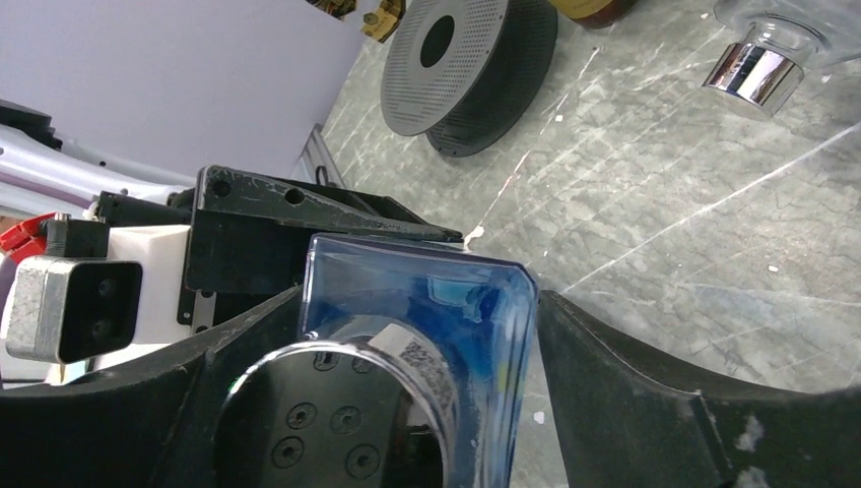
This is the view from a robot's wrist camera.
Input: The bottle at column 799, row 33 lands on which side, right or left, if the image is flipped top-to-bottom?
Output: right
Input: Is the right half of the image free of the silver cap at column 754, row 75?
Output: no
